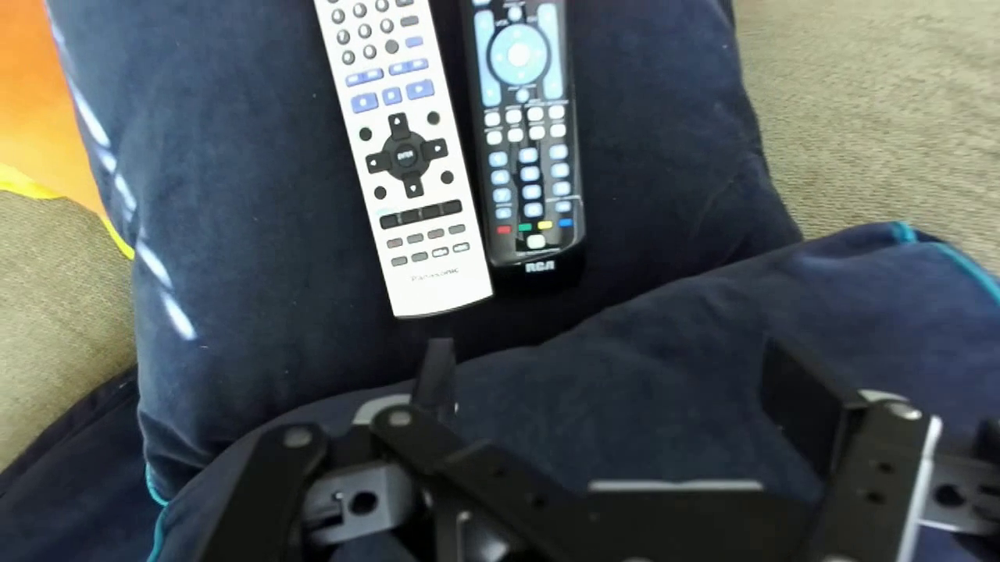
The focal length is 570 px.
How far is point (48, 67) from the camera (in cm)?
37.1
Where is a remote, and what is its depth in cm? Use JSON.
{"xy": [380, 37], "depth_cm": 25.5}
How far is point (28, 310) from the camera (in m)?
0.52
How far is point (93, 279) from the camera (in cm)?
53.6
